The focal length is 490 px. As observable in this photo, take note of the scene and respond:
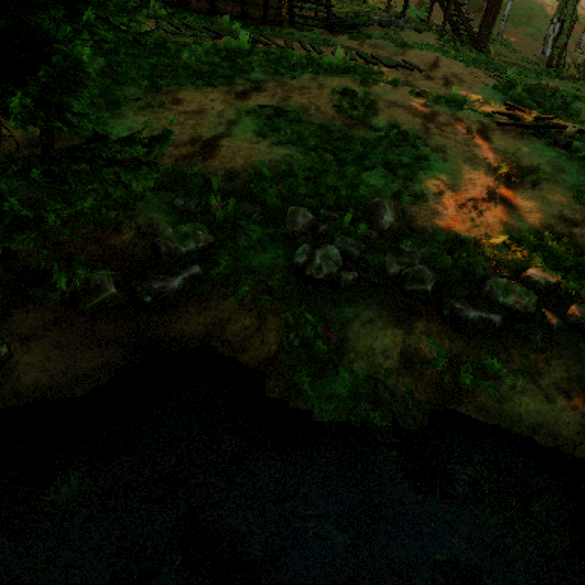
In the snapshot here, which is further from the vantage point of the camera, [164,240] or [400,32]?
[400,32]

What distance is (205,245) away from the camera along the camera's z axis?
489cm

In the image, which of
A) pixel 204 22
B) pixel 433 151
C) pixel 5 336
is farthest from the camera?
pixel 204 22

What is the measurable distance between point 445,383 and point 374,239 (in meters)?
1.74

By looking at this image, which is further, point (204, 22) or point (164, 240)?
point (204, 22)

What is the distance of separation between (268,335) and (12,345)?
75.6 inches

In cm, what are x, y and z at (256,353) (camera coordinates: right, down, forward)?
(-30, 52, 434)

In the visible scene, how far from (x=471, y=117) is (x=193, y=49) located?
18.8ft

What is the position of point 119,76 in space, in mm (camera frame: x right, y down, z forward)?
(-2753, -3495, 8000)

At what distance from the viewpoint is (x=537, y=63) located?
21822 mm

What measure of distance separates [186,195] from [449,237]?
3.06 meters

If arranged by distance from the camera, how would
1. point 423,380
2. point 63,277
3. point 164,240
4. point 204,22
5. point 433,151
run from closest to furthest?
point 63,277 → point 423,380 → point 164,240 → point 433,151 → point 204,22

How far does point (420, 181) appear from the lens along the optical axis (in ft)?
22.1

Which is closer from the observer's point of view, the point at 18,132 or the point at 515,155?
the point at 18,132

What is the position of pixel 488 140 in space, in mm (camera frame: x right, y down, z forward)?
(3409, -2642, 8002)

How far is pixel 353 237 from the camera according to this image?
5.08 m

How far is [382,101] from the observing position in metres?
8.97

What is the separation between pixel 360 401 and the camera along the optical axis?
4.05m

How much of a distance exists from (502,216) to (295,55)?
20.4 feet

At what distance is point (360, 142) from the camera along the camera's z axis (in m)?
7.30

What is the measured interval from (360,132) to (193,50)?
4.14m

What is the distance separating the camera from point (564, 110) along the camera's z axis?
10.7m

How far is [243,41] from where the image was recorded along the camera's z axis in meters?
10.2
